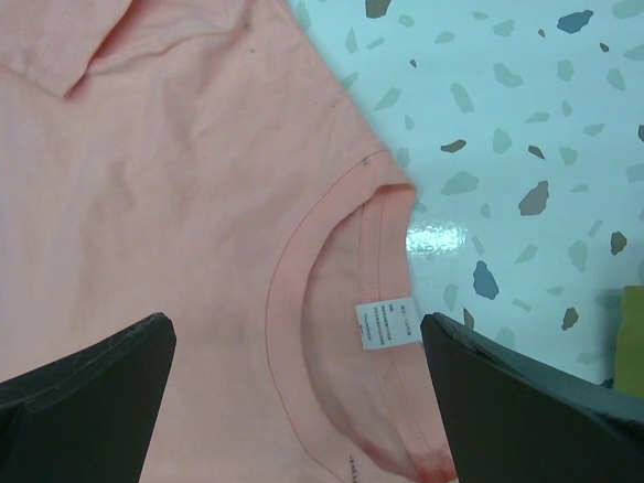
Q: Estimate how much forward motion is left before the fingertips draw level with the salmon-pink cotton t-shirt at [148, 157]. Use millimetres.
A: About 138 millimetres.
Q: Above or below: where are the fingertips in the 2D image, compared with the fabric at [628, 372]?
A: In the 2D image, the fingertips are above the fabric at [628, 372].
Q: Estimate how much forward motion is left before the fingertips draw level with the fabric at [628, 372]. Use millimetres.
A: About 16 millimetres.
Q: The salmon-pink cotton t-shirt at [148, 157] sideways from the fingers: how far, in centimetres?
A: Around 9.0 centimetres to the left.
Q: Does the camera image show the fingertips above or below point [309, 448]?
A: The fingertips appear above point [309, 448] in the camera image.
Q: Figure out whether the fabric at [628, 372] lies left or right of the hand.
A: Right, judging by the image.
